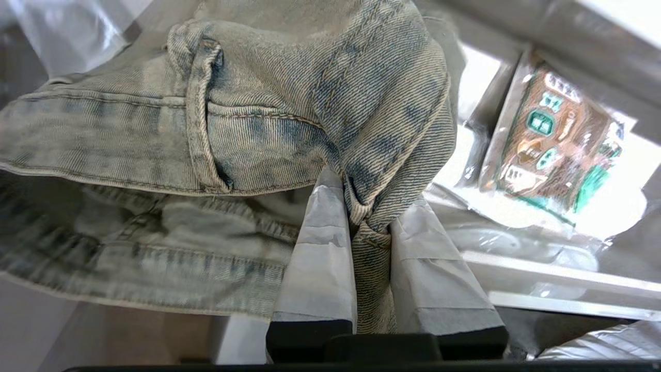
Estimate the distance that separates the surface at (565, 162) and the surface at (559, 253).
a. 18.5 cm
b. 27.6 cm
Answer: a
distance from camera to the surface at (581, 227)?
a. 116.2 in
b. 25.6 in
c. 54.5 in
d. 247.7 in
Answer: b
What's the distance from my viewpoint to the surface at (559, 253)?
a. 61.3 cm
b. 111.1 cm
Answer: a
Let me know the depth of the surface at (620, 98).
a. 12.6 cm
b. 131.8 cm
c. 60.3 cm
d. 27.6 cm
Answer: c
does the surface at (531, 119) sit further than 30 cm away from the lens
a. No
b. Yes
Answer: b
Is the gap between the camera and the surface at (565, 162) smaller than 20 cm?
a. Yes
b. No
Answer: b
